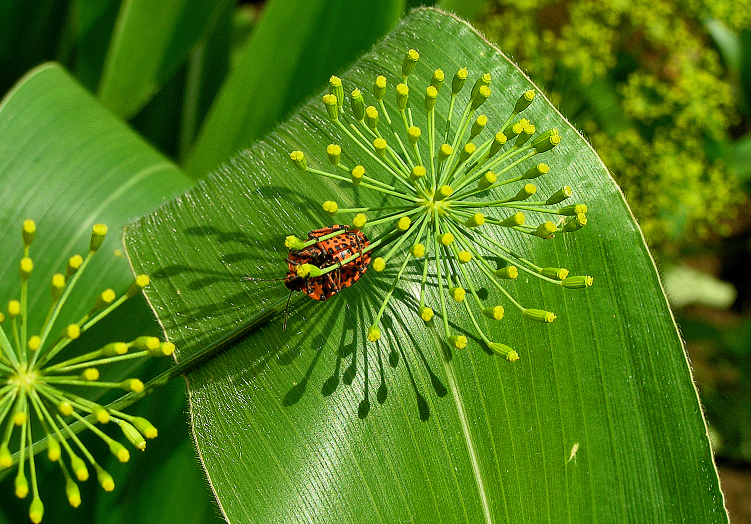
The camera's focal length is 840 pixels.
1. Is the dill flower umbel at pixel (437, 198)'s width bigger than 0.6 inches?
Yes.
